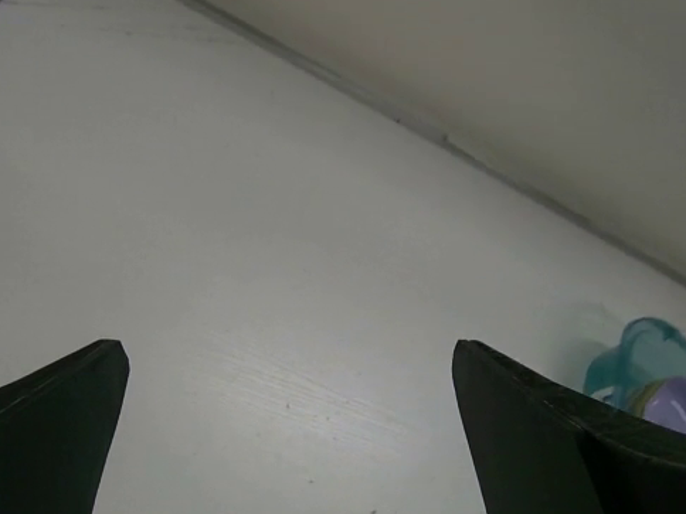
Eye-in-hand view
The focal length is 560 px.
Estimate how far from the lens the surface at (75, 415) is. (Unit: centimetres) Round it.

11

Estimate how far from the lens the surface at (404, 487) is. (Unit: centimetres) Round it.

54

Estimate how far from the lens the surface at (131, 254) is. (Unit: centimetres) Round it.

51

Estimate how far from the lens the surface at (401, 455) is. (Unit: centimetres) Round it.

56

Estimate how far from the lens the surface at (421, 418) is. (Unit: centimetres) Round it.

58

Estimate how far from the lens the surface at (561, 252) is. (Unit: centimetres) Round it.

81

